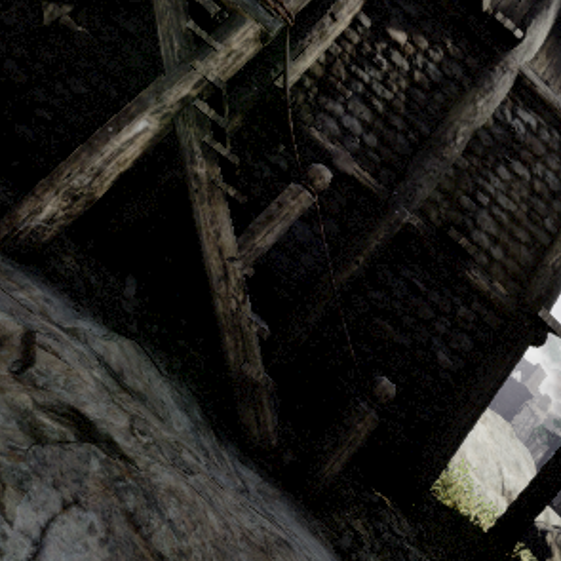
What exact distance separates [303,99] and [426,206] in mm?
2244

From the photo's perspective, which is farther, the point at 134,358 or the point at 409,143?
the point at 409,143

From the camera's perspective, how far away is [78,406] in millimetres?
4323

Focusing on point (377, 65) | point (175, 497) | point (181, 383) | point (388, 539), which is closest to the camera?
point (175, 497)

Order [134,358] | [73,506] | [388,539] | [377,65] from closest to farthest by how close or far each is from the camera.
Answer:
[73,506]
[134,358]
[388,539]
[377,65]

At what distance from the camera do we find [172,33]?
5.74 meters

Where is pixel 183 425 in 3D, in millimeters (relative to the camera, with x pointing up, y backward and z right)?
(-1066, -5301, -692)

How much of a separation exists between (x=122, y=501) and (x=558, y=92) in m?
7.72

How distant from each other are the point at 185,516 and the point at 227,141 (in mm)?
3675

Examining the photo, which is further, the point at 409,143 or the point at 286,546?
the point at 409,143

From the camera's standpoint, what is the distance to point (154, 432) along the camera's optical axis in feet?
15.2

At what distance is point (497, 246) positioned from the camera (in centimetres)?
834

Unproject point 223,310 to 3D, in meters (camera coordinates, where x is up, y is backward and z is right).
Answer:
(-0.22, -5.89, -0.46)

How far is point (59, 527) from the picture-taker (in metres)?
3.68

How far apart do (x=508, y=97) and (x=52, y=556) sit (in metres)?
7.62

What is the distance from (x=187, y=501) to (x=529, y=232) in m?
6.25

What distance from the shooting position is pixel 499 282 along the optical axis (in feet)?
27.4

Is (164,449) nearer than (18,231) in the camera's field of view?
Yes

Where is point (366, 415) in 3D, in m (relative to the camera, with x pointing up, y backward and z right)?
(-1.23, -6.08, 0.87)

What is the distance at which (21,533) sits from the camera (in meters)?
3.59

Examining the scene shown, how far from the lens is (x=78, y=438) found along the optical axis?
13.7 feet

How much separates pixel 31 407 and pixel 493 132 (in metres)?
6.76

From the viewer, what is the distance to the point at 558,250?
8276 mm
